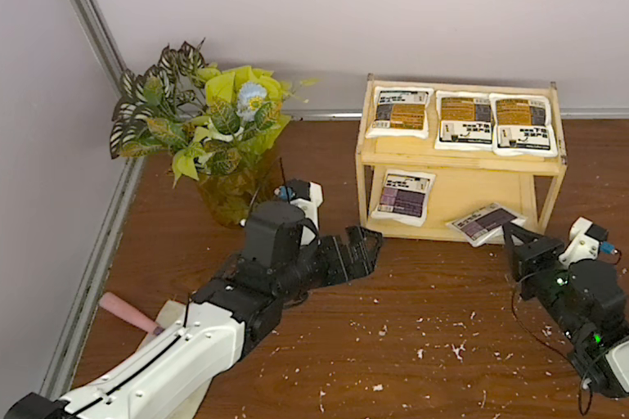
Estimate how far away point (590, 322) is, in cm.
72.6
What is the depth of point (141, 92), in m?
0.952
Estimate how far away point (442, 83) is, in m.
0.997
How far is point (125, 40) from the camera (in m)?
1.137
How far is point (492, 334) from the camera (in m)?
0.936
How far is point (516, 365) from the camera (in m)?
0.903
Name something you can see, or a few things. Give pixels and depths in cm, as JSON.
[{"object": "artificial green leafy plant", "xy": [180, 106], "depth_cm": 102.5}]
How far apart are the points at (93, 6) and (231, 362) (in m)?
0.762
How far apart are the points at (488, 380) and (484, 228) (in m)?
0.228
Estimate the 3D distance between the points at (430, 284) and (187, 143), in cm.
45.0
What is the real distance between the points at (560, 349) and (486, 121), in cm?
35.1
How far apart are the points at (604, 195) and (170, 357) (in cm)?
84.9
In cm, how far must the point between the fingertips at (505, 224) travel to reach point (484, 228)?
3.6
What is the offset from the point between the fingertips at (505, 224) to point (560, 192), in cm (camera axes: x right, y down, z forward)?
8.3, -4.9, -0.3
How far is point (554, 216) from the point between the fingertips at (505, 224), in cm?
9.6
